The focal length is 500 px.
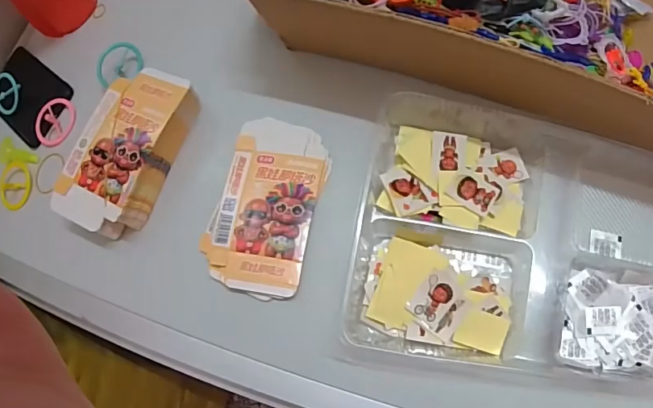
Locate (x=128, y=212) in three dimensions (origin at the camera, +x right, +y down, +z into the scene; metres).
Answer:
(-0.175, -0.001, 0.409)

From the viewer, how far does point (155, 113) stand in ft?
1.354

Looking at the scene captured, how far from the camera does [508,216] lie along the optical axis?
39.6 cm

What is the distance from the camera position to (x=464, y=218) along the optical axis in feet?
1.282

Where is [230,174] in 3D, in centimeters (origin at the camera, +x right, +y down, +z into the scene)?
(-8.7, -2.8, 43.8)

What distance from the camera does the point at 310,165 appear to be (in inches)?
16.96

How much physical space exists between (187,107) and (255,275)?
6.66 inches

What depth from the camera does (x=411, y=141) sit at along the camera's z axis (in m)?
0.415

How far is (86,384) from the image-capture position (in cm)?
62.3

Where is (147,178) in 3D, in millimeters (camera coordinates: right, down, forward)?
(-161, -29, 423)

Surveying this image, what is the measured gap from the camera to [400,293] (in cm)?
38.4

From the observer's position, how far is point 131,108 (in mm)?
420

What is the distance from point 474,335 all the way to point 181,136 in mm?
318

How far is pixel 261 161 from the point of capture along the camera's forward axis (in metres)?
0.435
